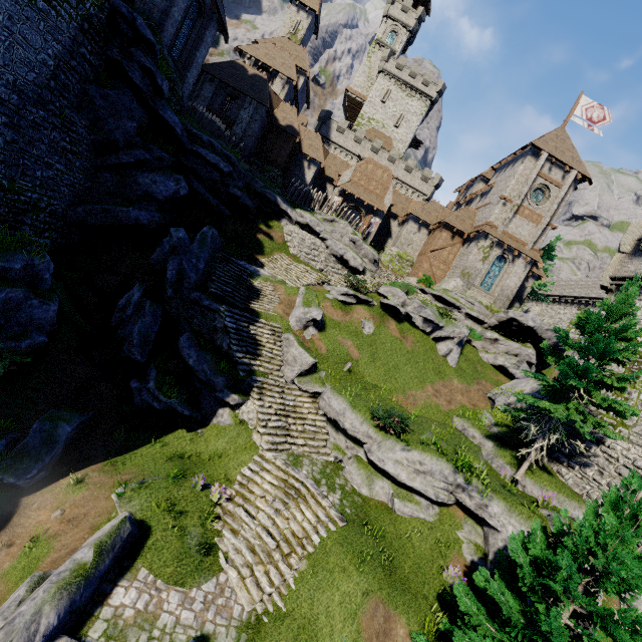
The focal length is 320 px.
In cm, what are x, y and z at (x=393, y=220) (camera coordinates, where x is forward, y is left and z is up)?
(3991, -904, 1253)

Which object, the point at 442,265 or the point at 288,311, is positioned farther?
the point at 442,265

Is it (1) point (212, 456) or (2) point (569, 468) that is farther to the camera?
(2) point (569, 468)

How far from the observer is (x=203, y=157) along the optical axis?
2188 centimetres

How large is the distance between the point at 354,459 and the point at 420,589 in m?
5.23

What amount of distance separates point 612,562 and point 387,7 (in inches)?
2960

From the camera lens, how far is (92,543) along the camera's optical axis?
7.85 meters

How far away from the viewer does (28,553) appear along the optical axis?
911cm

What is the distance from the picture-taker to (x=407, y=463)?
13.3 metres

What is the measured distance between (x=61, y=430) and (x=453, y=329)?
2358 cm

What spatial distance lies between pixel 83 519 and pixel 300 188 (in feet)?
91.5

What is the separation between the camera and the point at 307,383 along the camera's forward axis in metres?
16.9

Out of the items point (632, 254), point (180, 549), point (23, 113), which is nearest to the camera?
point (180, 549)

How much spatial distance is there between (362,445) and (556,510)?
26.9ft

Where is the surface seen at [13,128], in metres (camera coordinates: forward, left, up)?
(13.43, 12.86, 8.04)

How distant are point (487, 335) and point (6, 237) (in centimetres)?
3137

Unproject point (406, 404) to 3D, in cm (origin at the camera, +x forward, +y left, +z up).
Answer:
(1962, -524, -512)

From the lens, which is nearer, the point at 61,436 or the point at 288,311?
the point at 61,436

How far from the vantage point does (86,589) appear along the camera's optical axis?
7281mm

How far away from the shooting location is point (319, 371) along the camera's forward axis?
17969mm

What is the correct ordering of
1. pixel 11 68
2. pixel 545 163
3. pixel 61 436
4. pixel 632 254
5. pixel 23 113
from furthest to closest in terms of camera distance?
1. pixel 545 163
2. pixel 632 254
3. pixel 23 113
4. pixel 11 68
5. pixel 61 436

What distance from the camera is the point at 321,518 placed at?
448 inches

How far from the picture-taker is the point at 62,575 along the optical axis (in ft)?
23.3
